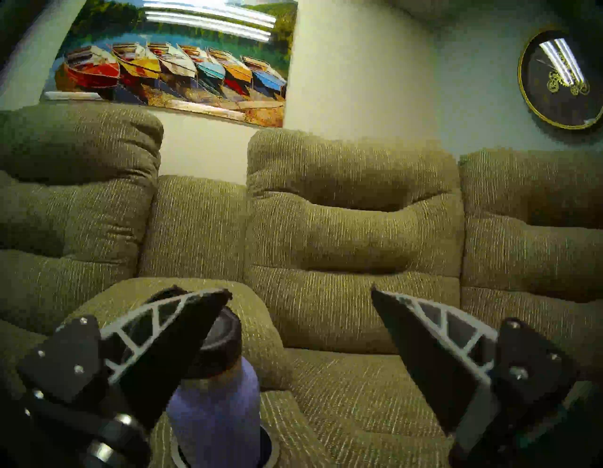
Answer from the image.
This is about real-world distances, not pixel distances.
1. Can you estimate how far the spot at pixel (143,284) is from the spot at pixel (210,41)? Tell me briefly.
roughly 115 cm
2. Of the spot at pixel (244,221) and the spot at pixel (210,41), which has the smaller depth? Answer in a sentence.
The spot at pixel (244,221) is closer to the camera.
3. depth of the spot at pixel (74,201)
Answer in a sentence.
The camera is 48 cm from the spot at pixel (74,201).
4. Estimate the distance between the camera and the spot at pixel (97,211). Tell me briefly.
Close to 50 cm.
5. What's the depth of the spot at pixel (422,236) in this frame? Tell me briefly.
Roughly 62 cm from the viewpoint.
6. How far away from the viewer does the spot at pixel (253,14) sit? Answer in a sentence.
That's 102 cm.
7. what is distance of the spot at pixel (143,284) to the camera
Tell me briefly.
Depth: 42 cm.
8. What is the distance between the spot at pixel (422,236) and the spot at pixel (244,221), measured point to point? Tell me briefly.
Around 55 cm, point to point.
